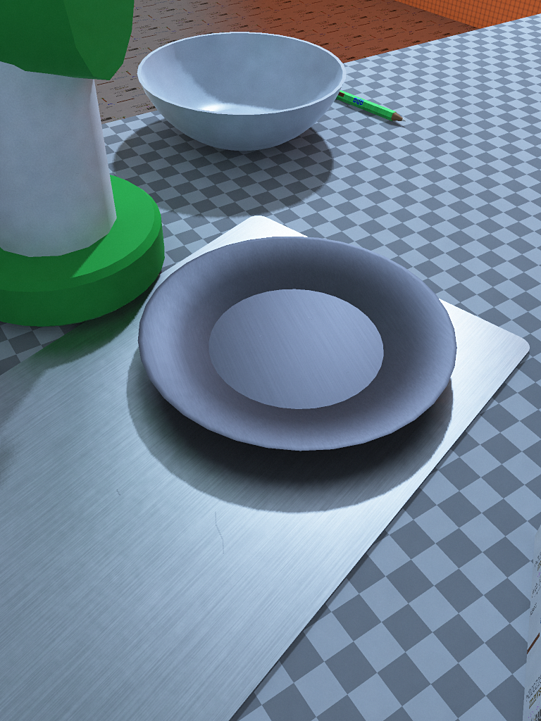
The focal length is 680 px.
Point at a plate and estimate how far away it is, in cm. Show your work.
Position in the image: (297, 343)
Edge pixels: (138, 328), (455, 357)
Apparent size = sqrt((455 - 138)^2 + (357 - 328)^2) = 318 px
Actual size ≈ 18.3 cm
Distance from the camera = focal length * actual size / apparent size = 680 * 18.3 / 318 = 39.1 cm
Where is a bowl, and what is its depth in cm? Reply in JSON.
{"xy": [241, 87], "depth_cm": 66.1}
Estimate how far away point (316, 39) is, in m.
3.094
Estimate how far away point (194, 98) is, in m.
0.644
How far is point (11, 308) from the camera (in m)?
0.412
